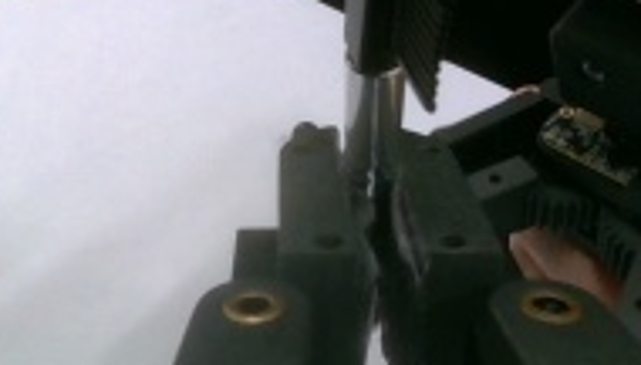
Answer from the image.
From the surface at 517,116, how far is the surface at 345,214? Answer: 14.3 cm
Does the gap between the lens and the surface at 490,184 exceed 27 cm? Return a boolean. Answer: false
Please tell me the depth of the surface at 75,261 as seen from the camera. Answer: 29.9 cm
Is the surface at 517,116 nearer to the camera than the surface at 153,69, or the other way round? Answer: the surface at 517,116
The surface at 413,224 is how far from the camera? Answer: 8.3 cm
